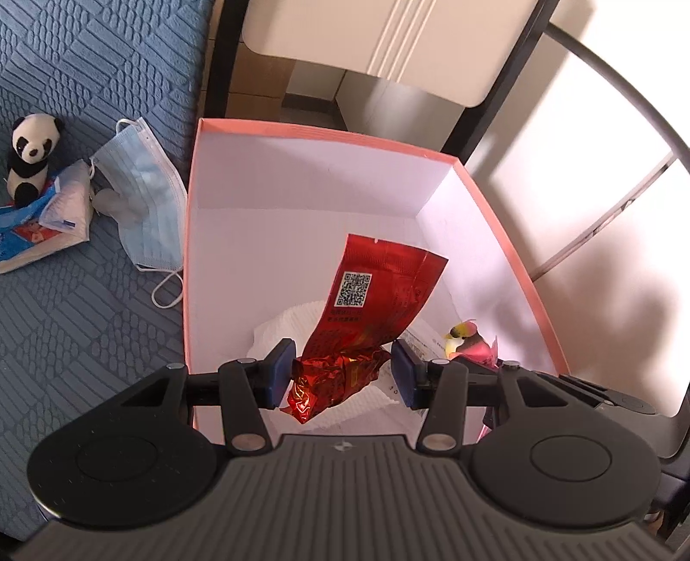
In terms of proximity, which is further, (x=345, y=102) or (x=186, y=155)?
(x=345, y=102)

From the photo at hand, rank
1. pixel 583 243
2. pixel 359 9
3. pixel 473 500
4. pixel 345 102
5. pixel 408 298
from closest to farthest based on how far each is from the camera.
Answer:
pixel 473 500 → pixel 408 298 → pixel 359 9 → pixel 583 243 → pixel 345 102

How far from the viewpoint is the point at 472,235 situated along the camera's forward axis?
0.36 metres

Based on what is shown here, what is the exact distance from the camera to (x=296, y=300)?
0.30m

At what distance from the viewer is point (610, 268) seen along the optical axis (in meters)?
0.31

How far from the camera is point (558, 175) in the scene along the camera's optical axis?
0.37 metres

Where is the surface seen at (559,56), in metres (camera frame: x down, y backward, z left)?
(-0.327, -0.329, -0.321)

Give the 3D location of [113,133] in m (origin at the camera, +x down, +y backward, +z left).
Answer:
(-0.144, -0.248, 0.243)

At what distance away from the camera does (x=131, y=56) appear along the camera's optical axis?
0.624 feet

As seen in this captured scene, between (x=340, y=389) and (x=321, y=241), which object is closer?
(x=340, y=389)

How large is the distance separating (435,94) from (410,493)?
0.38 meters

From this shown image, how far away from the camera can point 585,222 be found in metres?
0.34

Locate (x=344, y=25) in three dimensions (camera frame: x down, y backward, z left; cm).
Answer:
(-22.6, -23.4, 0.3)

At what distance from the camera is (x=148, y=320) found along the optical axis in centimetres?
25.3

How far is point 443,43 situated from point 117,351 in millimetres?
433

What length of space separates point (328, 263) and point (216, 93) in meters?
0.21

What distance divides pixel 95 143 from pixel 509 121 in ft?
1.88

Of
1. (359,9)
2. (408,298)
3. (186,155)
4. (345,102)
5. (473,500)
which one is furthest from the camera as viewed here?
(345,102)

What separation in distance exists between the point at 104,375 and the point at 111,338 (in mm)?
35

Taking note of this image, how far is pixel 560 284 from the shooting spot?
384 mm

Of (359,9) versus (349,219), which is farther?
(349,219)

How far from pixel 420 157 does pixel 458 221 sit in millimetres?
90

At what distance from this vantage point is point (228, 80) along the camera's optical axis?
0.24 metres
